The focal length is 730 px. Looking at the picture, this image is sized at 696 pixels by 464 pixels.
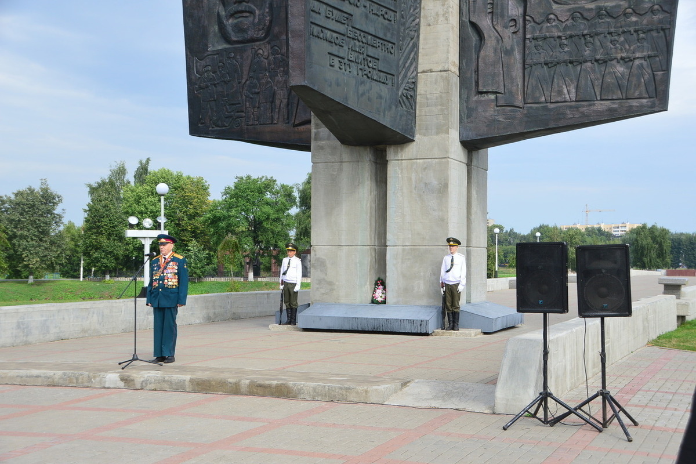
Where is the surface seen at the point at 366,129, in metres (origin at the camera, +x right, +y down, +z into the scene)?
(0.37, -2.07, 14.76)

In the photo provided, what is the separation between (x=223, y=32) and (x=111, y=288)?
44576 millimetres

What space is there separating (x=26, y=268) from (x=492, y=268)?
50.2 meters

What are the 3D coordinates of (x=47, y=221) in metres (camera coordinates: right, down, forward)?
(-31.65, -1.13, 76.69)

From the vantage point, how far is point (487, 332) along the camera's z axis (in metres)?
15.6

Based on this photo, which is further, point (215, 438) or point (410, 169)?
point (410, 169)

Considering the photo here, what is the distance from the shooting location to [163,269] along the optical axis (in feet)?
36.7

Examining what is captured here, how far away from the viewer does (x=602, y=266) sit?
729 centimetres

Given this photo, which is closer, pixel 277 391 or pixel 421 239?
pixel 277 391

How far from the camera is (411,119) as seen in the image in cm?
1552

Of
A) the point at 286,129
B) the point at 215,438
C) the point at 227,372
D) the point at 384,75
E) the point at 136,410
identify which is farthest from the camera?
the point at 286,129

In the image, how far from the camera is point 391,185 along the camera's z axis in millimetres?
16062

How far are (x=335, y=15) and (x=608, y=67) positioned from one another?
19.2ft

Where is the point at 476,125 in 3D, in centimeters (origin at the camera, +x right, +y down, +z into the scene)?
(281, -233, 1595)

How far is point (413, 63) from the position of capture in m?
15.5

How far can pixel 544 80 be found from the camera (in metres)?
15.3

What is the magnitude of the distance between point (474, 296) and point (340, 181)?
13.6ft

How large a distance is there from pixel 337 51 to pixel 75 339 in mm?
8012

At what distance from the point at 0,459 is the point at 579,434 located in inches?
205

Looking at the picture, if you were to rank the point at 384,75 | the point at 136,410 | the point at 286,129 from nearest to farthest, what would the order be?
the point at 136,410, the point at 384,75, the point at 286,129

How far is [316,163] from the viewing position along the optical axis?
16594mm

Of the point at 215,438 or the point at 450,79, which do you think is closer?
the point at 215,438

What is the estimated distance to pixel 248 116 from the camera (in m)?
17.9
